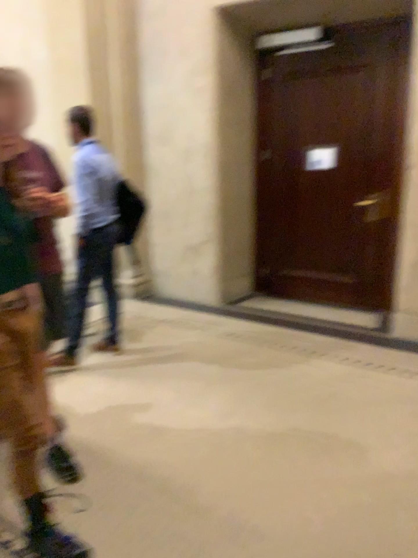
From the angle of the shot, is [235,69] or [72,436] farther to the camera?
[235,69]

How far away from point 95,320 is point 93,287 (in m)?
0.27

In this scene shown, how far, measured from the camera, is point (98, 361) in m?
3.43

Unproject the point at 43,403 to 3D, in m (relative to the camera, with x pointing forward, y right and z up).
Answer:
(1.78, -0.63, -0.48)

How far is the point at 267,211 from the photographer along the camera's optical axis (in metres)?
4.84

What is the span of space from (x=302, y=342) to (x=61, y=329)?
6.22 ft

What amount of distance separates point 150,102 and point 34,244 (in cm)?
306

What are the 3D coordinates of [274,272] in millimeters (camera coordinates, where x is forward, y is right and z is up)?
(4961, 681, 52)

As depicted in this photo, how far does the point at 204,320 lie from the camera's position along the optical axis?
428 cm

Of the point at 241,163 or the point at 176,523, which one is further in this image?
the point at 241,163

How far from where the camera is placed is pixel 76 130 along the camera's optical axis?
3.16m

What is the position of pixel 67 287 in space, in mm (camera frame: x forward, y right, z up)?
(2453, -744, -54)

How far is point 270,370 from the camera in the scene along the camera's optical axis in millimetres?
3234

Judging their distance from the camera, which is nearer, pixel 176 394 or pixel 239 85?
pixel 176 394

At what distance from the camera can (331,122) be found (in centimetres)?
429

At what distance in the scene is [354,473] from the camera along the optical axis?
85.7 inches

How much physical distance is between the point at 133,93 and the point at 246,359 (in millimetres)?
2891

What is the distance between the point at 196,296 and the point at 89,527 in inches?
124

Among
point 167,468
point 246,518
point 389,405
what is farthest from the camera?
point 389,405

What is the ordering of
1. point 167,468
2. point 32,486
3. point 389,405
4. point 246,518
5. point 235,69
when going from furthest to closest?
1. point 235,69
2. point 389,405
3. point 167,468
4. point 246,518
5. point 32,486

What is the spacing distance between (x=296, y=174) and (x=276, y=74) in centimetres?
96

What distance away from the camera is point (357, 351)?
139 inches

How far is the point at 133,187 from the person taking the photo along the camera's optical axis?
494 centimetres
